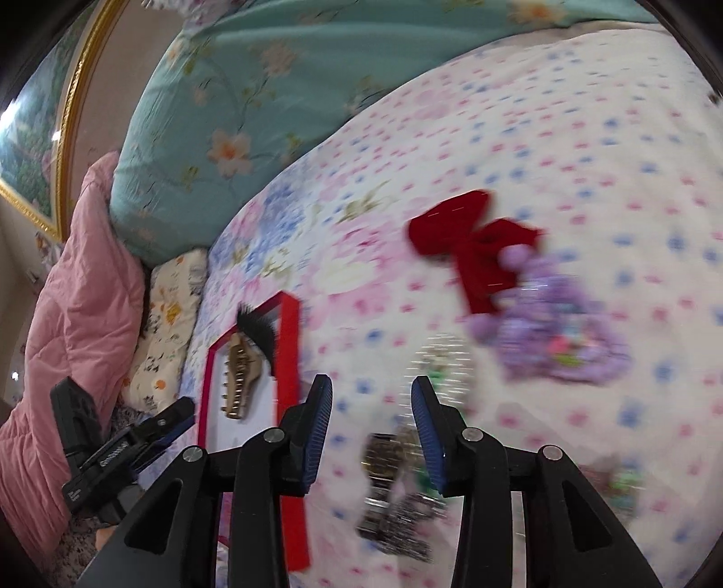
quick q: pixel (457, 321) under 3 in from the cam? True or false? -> False
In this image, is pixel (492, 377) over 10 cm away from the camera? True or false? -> True
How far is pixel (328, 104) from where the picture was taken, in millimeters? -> 343 mm, roughly.
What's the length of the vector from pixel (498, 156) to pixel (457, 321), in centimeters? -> I get 16.1 cm.
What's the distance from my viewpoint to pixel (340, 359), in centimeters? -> 24.1 cm.
